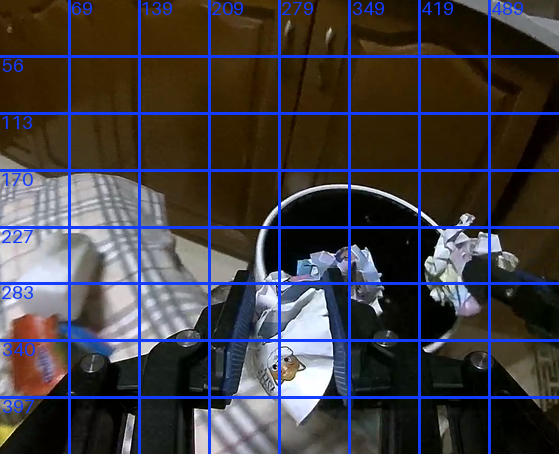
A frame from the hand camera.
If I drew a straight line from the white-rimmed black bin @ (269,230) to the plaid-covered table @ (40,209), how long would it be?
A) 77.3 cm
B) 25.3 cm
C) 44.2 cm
B
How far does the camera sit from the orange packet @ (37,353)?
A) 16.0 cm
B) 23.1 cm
A
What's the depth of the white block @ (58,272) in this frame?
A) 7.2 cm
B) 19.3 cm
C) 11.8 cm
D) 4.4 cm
B
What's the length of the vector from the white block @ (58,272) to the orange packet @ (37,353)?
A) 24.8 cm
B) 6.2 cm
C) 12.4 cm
B
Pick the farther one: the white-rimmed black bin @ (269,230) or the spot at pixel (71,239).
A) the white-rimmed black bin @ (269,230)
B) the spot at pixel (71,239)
A
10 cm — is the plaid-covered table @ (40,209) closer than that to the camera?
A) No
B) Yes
A
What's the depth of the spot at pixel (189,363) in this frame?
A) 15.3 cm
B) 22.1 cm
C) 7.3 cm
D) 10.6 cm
C
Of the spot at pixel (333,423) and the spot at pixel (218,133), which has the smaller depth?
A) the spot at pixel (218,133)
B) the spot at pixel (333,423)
B
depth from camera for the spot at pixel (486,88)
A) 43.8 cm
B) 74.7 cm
A
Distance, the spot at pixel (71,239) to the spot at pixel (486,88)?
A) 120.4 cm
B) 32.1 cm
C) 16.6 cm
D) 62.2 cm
D
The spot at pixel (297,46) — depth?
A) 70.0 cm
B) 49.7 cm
B
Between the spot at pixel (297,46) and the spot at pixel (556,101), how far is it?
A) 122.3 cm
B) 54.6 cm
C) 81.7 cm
B
